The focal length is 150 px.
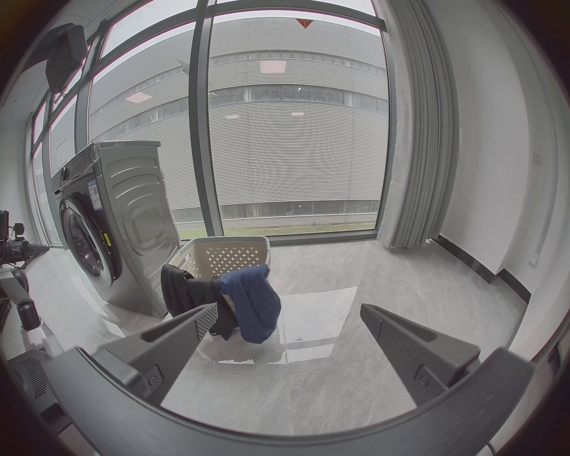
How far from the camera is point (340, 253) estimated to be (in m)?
1.125

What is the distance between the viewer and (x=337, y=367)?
0.437 meters

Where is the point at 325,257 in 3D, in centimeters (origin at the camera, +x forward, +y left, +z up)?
(109.3, -29.0, -21.7)

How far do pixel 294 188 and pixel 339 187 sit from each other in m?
0.367

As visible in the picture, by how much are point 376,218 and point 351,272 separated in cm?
71.1

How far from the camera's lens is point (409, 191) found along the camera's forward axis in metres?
0.910

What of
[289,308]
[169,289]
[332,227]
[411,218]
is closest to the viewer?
[169,289]

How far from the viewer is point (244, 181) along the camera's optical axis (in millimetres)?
1110

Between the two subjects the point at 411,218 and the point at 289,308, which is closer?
the point at 289,308

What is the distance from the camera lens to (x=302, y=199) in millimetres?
1211

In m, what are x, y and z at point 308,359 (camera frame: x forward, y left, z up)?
(0.479, -0.088, -0.504)

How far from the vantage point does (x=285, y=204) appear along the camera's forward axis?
121.4 centimetres

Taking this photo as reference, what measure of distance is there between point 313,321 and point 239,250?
47.5 centimetres

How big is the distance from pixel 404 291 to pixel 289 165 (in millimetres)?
1130

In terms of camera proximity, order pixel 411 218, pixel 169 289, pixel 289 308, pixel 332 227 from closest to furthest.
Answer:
pixel 169 289, pixel 289 308, pixel 411 218, pixel 332 227

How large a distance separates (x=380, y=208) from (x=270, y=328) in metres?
1.346

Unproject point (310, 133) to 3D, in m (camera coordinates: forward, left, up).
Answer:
(1.005, -0.179, 0.684)

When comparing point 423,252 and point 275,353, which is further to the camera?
point 423,252

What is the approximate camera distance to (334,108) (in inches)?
36.74

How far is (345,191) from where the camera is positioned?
3.978ft

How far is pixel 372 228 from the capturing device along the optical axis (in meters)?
1.384

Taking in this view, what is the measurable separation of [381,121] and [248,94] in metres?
1.052

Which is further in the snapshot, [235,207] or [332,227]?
[332,227]
